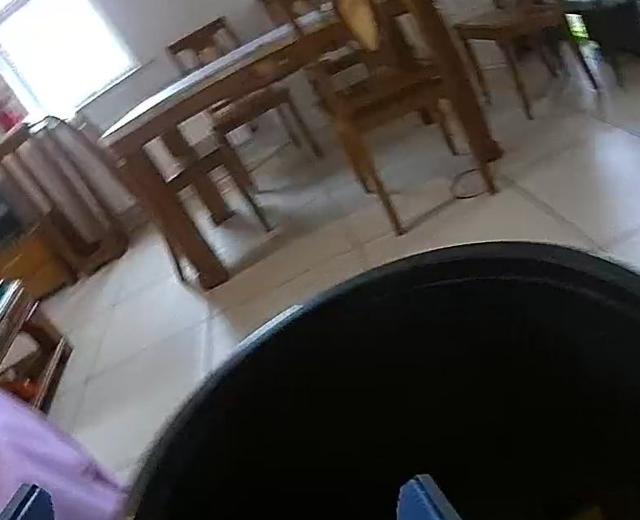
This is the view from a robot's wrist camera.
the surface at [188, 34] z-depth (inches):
123.7
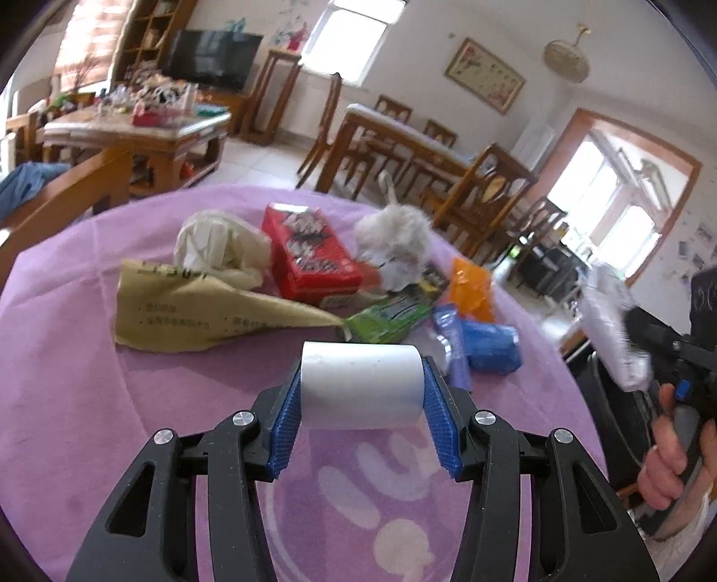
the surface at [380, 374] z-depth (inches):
4.4
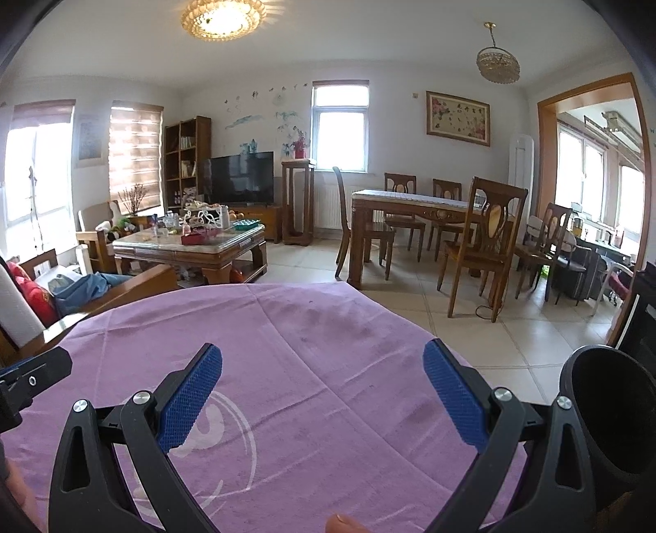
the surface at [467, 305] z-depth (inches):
74.4
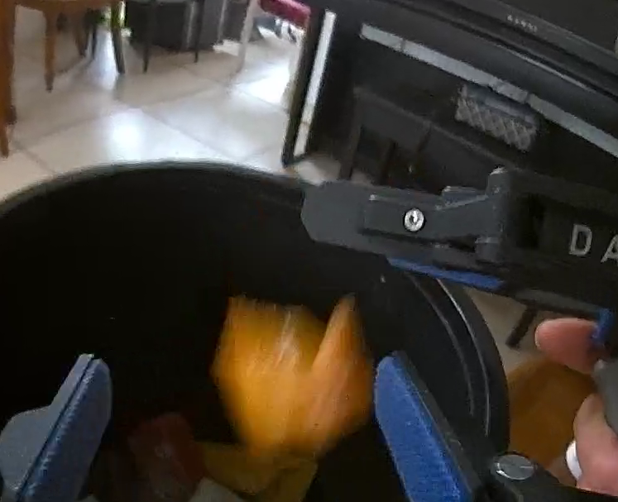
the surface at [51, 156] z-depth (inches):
66.4
